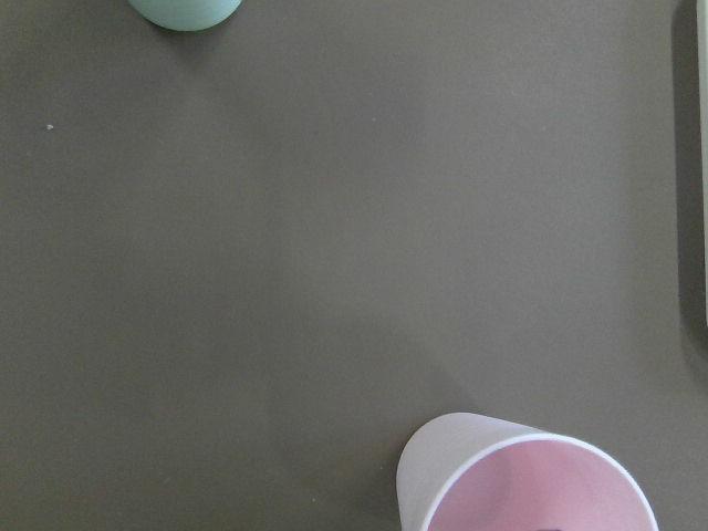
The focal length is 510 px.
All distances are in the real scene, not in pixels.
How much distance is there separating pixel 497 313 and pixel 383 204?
0.241 ft

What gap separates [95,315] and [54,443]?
2.19 inches

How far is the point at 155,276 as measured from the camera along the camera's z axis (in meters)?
0.225

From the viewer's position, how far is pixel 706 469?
0.243 m

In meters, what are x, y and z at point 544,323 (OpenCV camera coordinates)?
(0.089, 0.026, 0.241)

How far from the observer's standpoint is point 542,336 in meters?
0.241

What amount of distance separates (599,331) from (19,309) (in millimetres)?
260

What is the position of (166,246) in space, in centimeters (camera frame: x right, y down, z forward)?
(-8.3, -1.0, 22.7)

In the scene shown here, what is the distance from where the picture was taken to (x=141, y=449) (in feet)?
0.720

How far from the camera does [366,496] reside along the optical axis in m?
0.227

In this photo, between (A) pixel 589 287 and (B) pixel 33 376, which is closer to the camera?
(B) pixel 33 376

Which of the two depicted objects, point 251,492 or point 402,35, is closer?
point 251,492

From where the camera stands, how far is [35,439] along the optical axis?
0.216 meters

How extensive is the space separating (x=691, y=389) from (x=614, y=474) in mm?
118

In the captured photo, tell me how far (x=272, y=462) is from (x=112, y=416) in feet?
0.234

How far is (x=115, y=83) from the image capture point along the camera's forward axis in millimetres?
230

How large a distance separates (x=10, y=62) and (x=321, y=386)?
199mm

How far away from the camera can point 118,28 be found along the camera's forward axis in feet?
0.760

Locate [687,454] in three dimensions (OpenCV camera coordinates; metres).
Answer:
(0.158, 0.088, 0.243)

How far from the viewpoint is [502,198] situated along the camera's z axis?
0.244 meters
